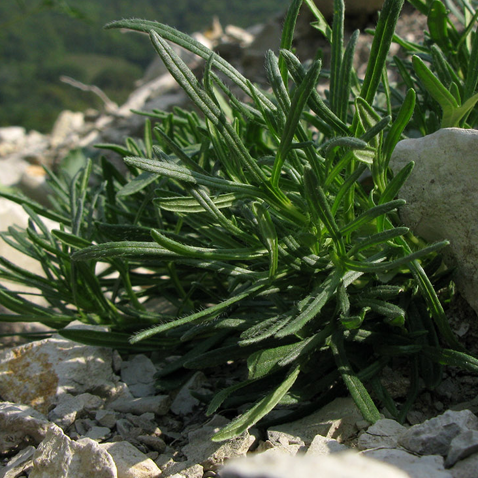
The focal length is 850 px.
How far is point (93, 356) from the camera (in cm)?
60.9
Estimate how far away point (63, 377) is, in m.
0.587
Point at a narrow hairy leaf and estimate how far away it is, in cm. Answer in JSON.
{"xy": [257, 409], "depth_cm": 46.6}
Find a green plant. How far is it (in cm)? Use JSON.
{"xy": [254, 235], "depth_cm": 53.8}
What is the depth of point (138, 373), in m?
0.612
